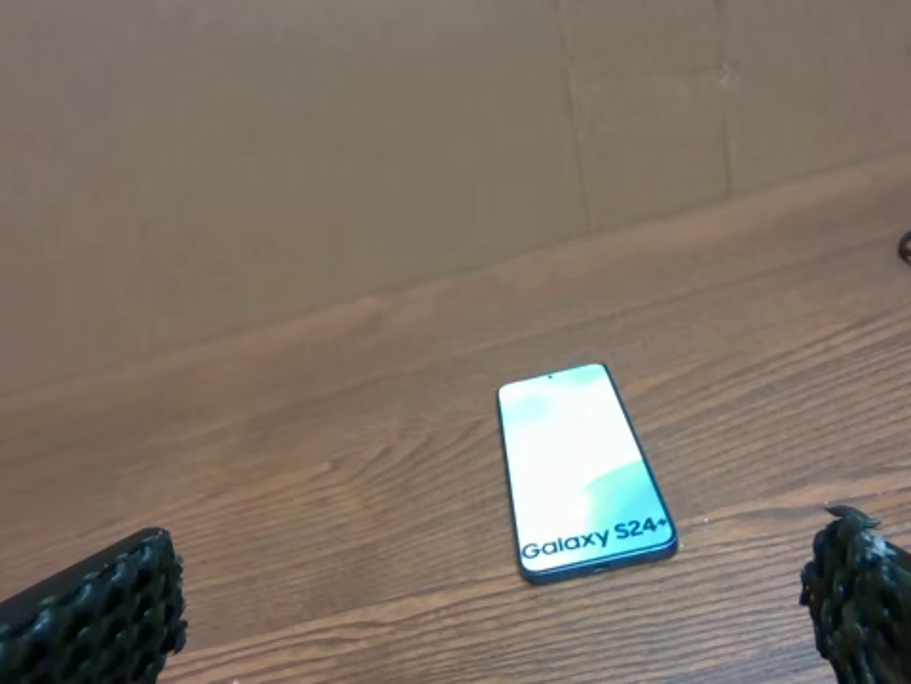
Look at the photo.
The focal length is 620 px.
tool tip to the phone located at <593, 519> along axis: 16.4 centimeters.
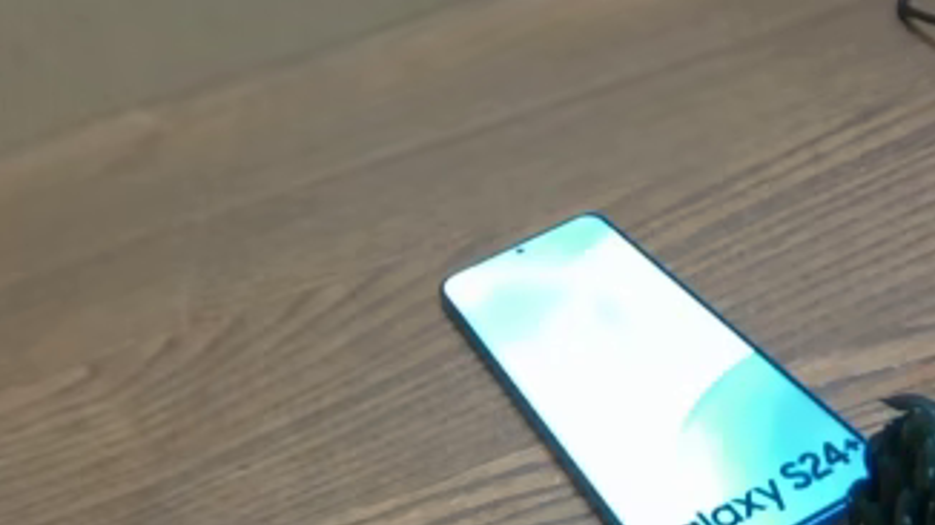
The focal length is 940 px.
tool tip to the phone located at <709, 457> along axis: 13.7 centimeters.
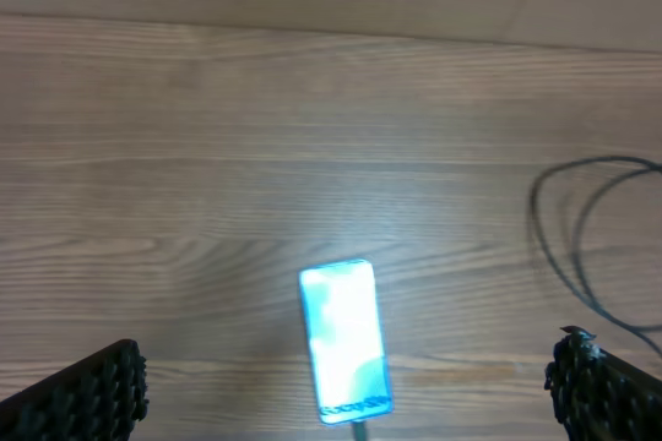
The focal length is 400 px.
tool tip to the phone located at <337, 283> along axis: 28.0 centimeters.
